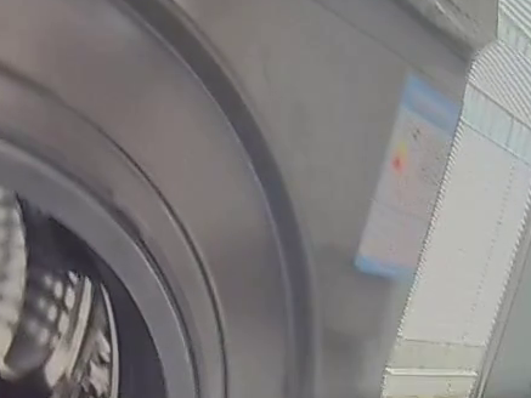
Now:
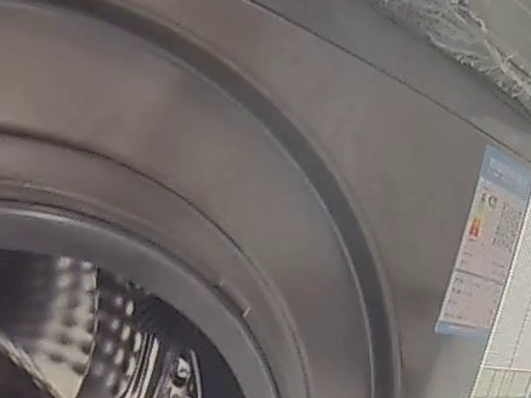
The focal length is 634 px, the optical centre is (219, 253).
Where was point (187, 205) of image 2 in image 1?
[83, 116]
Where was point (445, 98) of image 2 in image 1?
[365, 23]
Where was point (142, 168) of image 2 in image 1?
[33, 74]
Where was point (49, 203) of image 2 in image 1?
out of view
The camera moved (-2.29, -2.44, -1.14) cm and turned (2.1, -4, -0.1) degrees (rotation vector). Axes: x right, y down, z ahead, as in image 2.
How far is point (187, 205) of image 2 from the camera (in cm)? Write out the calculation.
In image 1: (83, 116)
Lens distortion: small
With the camera's turn undone = (83, 116) rotated by (-2.1, 4, 0.1) degrees = (130, 141)
Parallax in y = 141 - 205 = -64 px
Pixels from centre = 141 - 253 = -112 px
Depth = (focal length * move down - pixels from centre * move ahead) / parallax = (634 * (-2.44) - (-112) * (-1.14)) / (-64) = (-1546.96 - 127.68) / (-64) = -1674.64 / (-64) = 26.2 cm
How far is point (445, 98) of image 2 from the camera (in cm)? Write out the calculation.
In image 1: (365, 23)
Lens distortion: too large to triangulate
Estimated depth ≈ 31.9 cm
